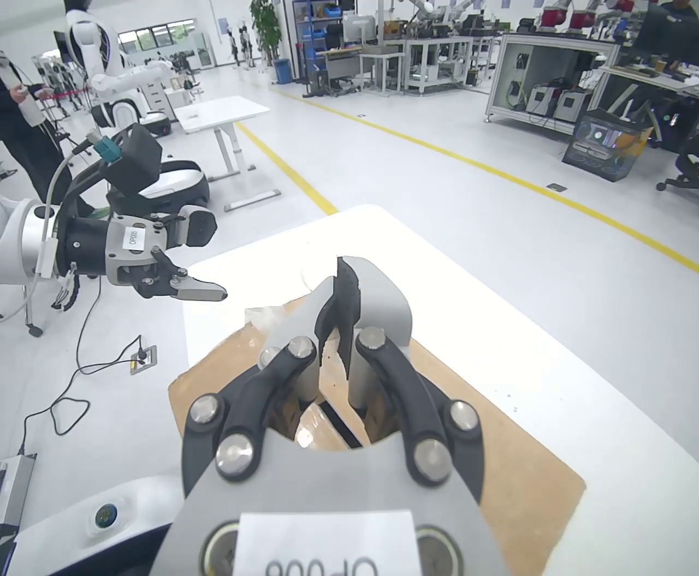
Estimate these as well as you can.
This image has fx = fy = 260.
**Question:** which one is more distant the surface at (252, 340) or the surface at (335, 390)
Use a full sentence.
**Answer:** Measured from the camera, the farther of the surface at (252, 340) and the surface at (335, 390) is the surface at (252, 340).

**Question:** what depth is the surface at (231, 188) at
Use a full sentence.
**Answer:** The z-distance from the camera to the surface at (231, 188) is 231.8cm.

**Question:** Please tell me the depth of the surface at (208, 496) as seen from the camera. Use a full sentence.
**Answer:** Measured from the camera, the surface at (208, 496) is 5.1cm away.

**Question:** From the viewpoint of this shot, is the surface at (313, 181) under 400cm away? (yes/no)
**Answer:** Yes.

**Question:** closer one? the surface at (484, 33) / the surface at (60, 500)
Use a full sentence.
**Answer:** Comparing how far the surface at (484, 33) and the surface at (60, 500) are from the camera, the nearer is the surface at (60, 500).

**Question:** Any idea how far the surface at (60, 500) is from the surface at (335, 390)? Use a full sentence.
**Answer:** The distance from the surface at (60, 500) to the surface at (335, 390) is 129.7cm.

